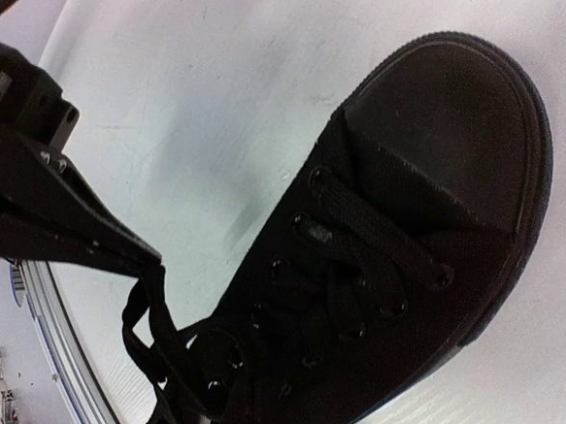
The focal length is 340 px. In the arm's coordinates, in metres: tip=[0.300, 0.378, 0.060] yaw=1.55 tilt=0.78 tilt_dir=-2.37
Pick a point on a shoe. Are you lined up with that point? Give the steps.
Shoe: at (396, 243)
Going straight down, the gripper lands at: (285, 372)
Error right in the image ≈ 0.035 m
Error up in the image ≈ 0.044 m
Image right, in the arm's axes = (cos(yaw), sin(yaw)) = (cos(1.55), sin(1.55)) = (0.021, 1.000)
Image up, in the arm's axes = (-sin(yaw), cos(yaw)) = (-1.000, 0.021)
Move = error right * image right + error up * image up = 0.035 * (0.021, 1.000) + 0.044 * (-1.000, 0.021) = (-0.043, 0.036) m
New position = tip + move = (0.300, 0.378) + (-0.043, 0.036) = (0.257, 0.414) m
Length of the move = sqrt((-0.043)^2 + 0.036^2) = 0.056 m
Lined up (within 0.02 m)? 0.056 >= 0.02, so no
